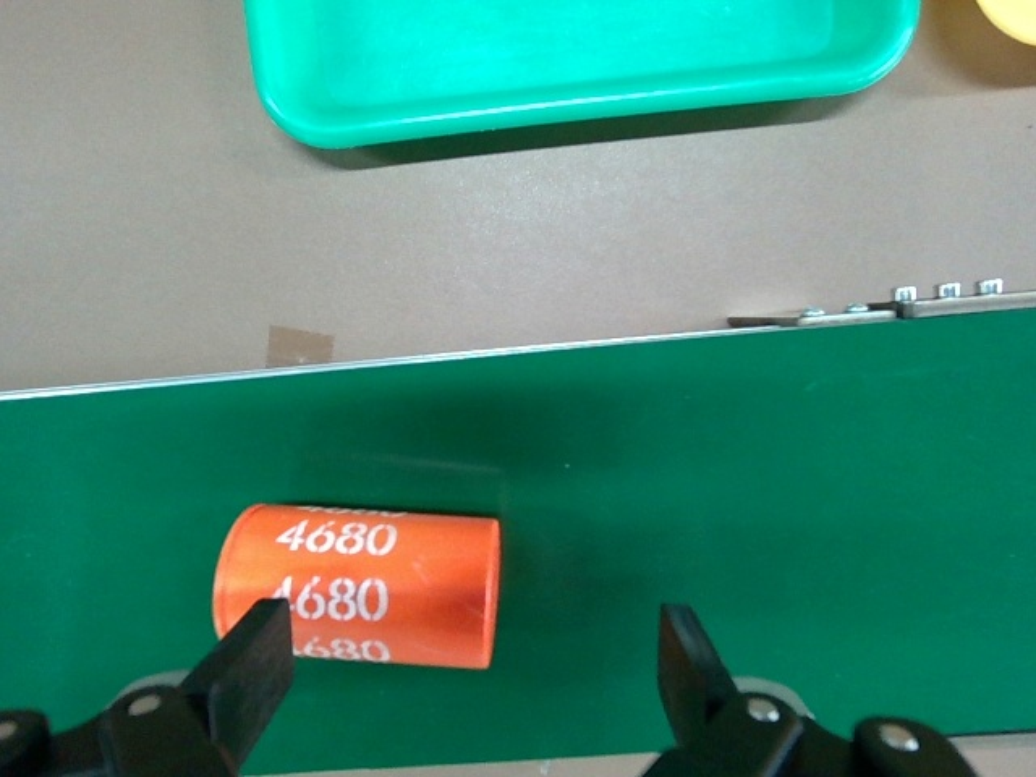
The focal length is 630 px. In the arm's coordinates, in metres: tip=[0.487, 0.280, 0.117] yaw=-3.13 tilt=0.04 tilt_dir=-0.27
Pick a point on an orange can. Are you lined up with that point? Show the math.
Orange can: at (382, 586)
Where the gripper would land: (486, 591)
Gap right in the image ≈ -0.030 m
Gap up in the image ≈ 0.001 m
Image right, in the arm's axes = (cos(yaw), sin(yaw)) = (cos(-3.13), sin(-3.13)) = (-1.000, -0.012)
Image up, in the arm's axes = (-sin(yaw), cos(yaw)) = (0.012, -1.000)
Move = gap right × image right + gap up × image up = -0.030 × (-1.000, -0.012) + 0.001 × (0.012, -1.000) = (0.030, -0.001) m
New position = tip + move = (0.487, 0.280) + (0.030, -0.001) = (0.517, 0.279) m
Length of the move = √(0.030² + (-0.001)²) = 0.030 m
Lined up (within 0.02 m)? 0.030 ≥ 0.02, so no
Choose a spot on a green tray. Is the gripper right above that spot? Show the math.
Green tray: at (350, 72)
Where the gripper would land: (486, 591)
Gap right in the image ≈ -0.062 m
Gap up in the image ≈ 0.184 m
Image right, in the arm's axes = (cos(yaw), sin(yaw)) = (cos(-3.13), sin(-3.13)) = (-1.000, -0.012)
Image up, in the arm's axes = (-sin(yaw), cos(yaw)) = (0.012, -1.000)
Move = gap right × image right + gap up × image up = -0.062 × (-1.000, -0.012) + 0.184 × (0.012, -1.000) = (0.064, -0.183) m
New position = tip + move = (0.487, 0.280) + (0.064, -0.183) = (0.551, 0.097) m
Length of the move = √(0.064² + (-0.183)²) = 0.194 m
Lined up (within 0.02 m)? 0.194 ≥ 0.02, so no
